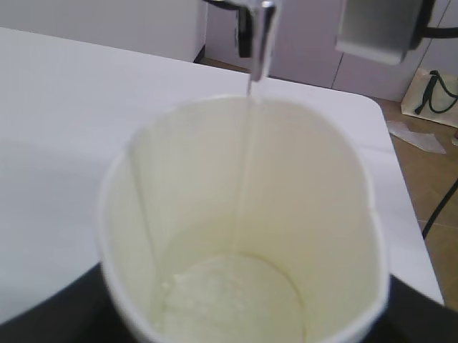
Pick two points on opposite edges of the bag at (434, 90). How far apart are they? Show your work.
True span: about 25.2 cm
Edge pixels: (428, 119), (439, 74)
Span in pixels = sqrt((439 - 428)^2 + (119 - 74)^2) = 46 px
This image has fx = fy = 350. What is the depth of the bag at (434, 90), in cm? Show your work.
Distance from the camera = focal length * true span / span in pixels = 350 * 25.2 / 46 = 191.7 cm
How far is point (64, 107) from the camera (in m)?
0.38
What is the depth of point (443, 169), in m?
1.65
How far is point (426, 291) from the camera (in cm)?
25.4
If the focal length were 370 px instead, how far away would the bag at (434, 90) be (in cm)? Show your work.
Distance from the camera = focal length * true span / span in pixels = 370 * 25.2 / 46 = 202.7 cm
